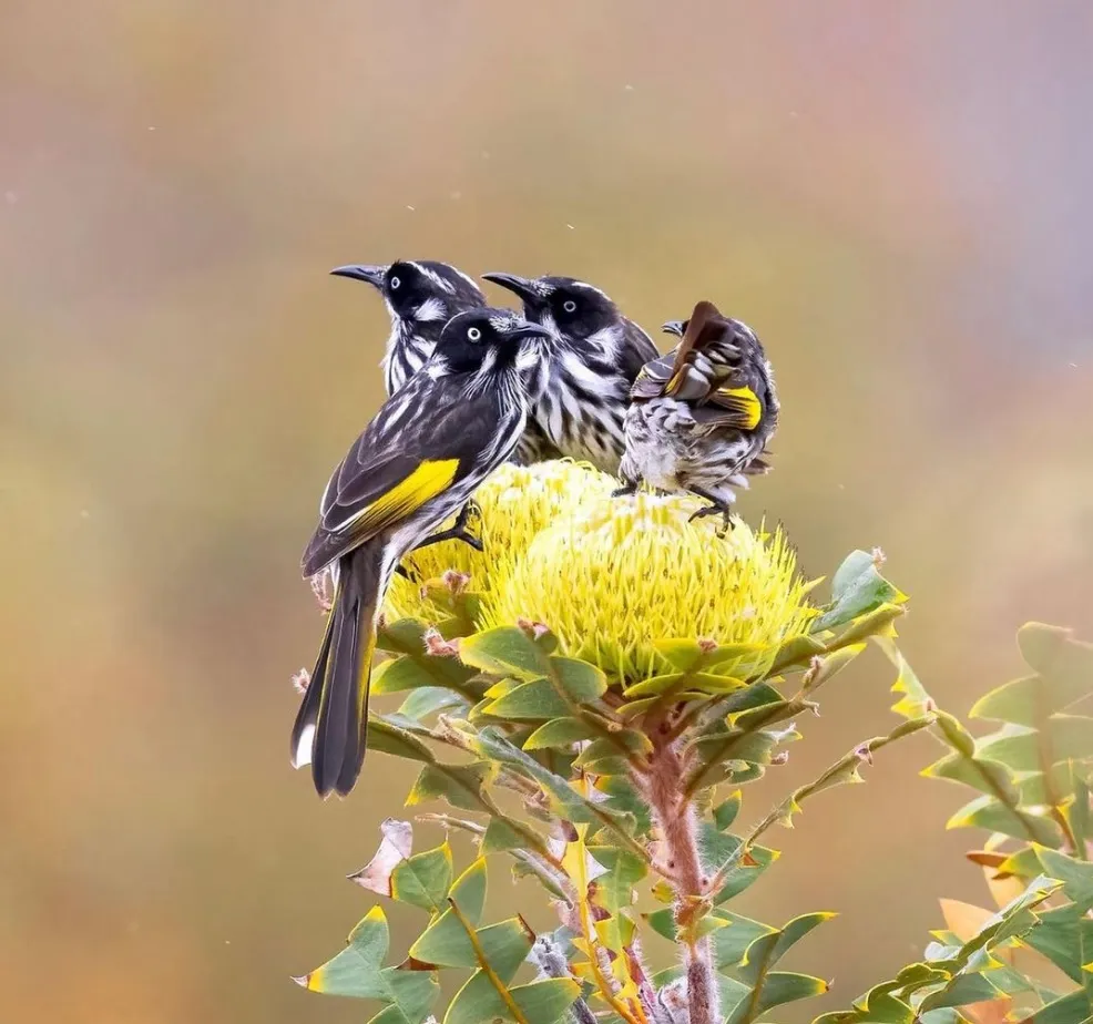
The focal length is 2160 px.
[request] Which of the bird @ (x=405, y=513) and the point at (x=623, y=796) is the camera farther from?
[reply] bird @ (x=405, y=513)
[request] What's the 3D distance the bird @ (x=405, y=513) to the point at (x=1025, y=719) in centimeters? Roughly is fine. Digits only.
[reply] 21
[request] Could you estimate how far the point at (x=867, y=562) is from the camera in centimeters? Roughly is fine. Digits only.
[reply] 58
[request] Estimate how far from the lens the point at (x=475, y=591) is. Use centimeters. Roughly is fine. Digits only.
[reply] 61
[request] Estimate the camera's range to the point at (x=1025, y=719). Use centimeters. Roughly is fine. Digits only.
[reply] 61
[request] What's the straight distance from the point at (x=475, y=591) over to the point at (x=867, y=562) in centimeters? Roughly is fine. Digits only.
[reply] 11
